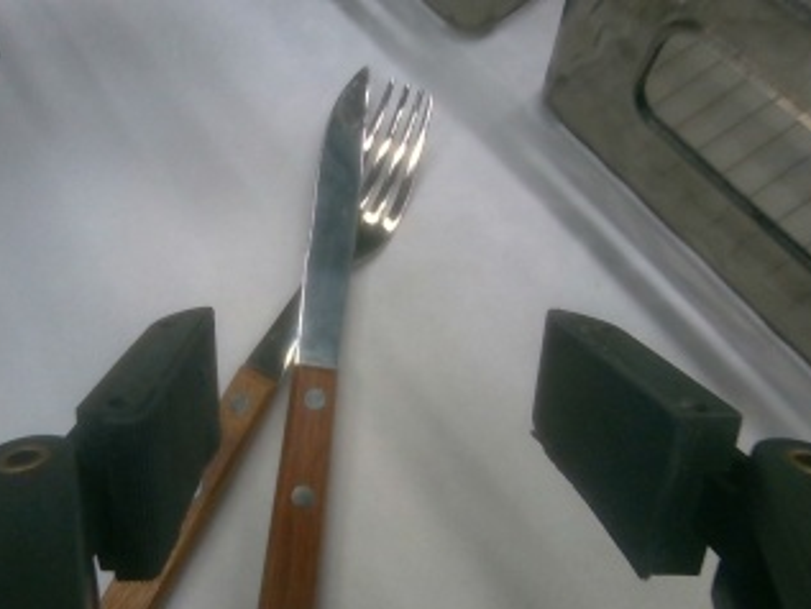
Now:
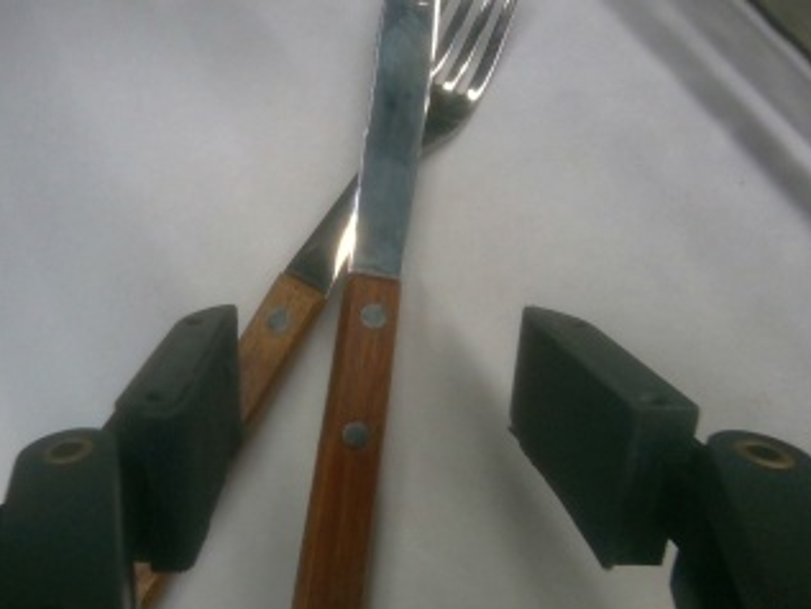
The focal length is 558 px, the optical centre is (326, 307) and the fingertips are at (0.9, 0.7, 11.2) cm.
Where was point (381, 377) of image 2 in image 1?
[322, 450]
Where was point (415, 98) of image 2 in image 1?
[346, 219]
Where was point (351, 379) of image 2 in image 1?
[298, 451]
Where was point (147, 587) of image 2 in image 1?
out of view
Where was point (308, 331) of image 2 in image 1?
[263, 413]
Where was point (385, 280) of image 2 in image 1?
[324, 369]
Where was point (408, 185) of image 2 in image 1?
[342, 293]
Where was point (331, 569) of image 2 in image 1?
out of view
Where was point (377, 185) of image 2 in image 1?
[317, 294]
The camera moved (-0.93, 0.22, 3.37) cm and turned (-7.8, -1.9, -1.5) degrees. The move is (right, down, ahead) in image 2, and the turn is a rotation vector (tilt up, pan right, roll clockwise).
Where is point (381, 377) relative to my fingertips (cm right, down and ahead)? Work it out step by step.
In image 1: (322, 450)
Lens distortion: small
Without the rotation = (322, 450) rotated by (7.8, 1.9, 1.5) degrees = (338, 371)
Disparity in x = 338 - 381 = -43 px
Pixels from centre = 338 - 326 = 12 px
Depth = (focal length * move right - pixels from centre * move ahead) / disparity = (558 * (-0.93) - 12 * 3.37) / (-43) = (-518.94 - 40.44) / (-43) = -559.38 / (-43) = 13.0 cm
Right of the camera = (x - centre x) * depth / focal length = (381 - 326) * 13.0 / 558 = 1.3 cm
Down from the camera = (y - centre y) * depth / focal length = (377 - 307) * 13.0 / 558 = 1.6 cm
Offset = (right, down, depth) - fingertips = (1.3, 1.6, 13.0) - (0.9, 0.7, 11.2) = (0.4, 0.9, 1.8) cm
Between the fingers? maybe
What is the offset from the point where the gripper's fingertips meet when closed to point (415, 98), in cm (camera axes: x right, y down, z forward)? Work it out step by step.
In image 1: (346, 219)
Lens distortion: small
Without the rotation = (346, 219) rotated by (7.8, 1.9, 1.5) degrees = (369, 140)
Disparity in x = 369 - 415 = -46 px
Pixels from centre = 369 - 326 = 43 px
Depth = (focal length * move right - pixels from centre * move ahead) / disparity = (558 * (-0.93) - 43 * 3.37) / (-46) = (-518.94 - 144.91) / (-46) = -663.85 / (-46) = 14.4 cm
Right of the camera = (x - centre x) * depth / focal length = (415 - 326) * 14.4 / 558 = 2.3 cm
Down from the camera = (y - centre y) * depth / focal length = (98 - 307) * 14.4 / 558 = -5.4 cm
Offset = (right, down, depth) - fingertips = (2.3, -5.4, 14.4) - (0.9, 0.7, 11.2) = (1.4, -6.1, 3.2) cm
Between the fingers? no
